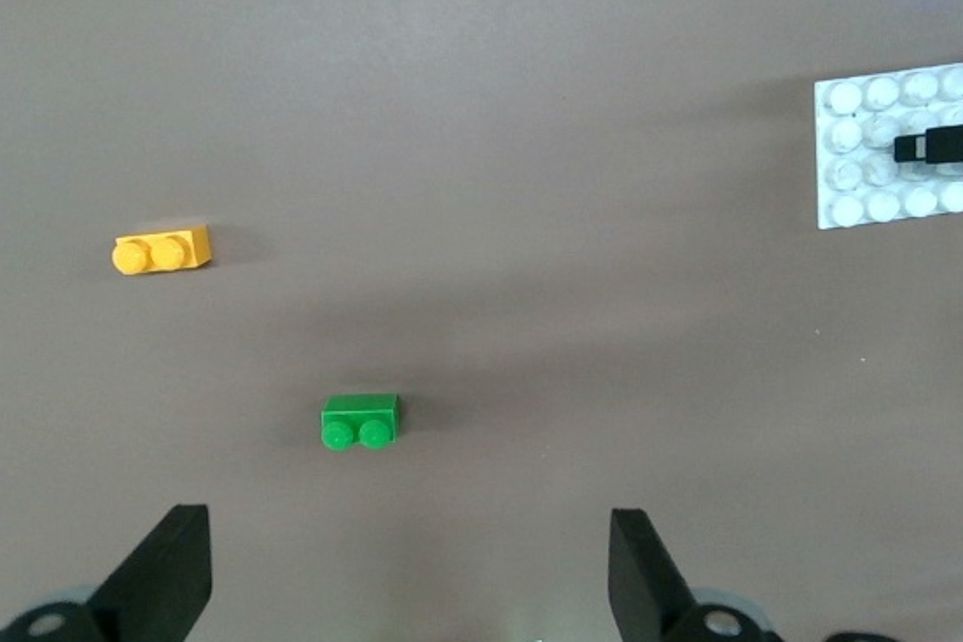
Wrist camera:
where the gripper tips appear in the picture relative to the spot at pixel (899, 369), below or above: below
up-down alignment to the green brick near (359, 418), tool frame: down 0.103 meters
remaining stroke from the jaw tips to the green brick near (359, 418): 0.405 meters
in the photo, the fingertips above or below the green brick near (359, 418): below
